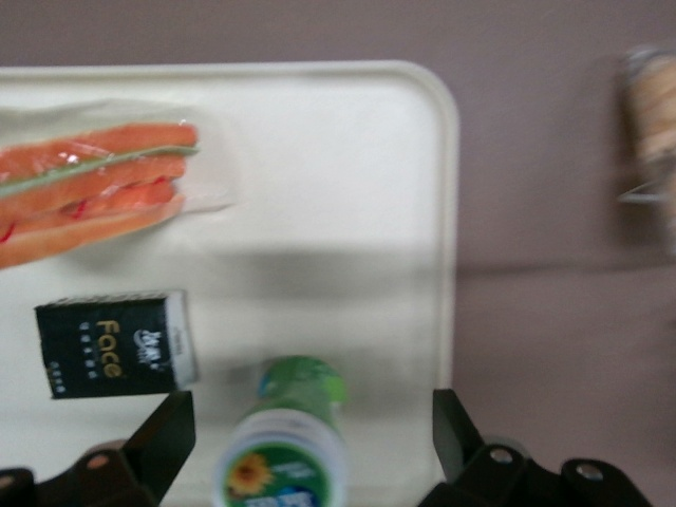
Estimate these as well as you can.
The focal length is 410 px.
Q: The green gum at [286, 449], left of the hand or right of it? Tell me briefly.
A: Looks like left.
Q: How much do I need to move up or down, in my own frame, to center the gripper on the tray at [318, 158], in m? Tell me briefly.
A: Target offset 0.096 meters up.
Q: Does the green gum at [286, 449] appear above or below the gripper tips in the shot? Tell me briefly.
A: In the shot, the green gum at [286, 449] is below the gripper tips.
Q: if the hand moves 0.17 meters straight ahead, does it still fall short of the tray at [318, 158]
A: nope
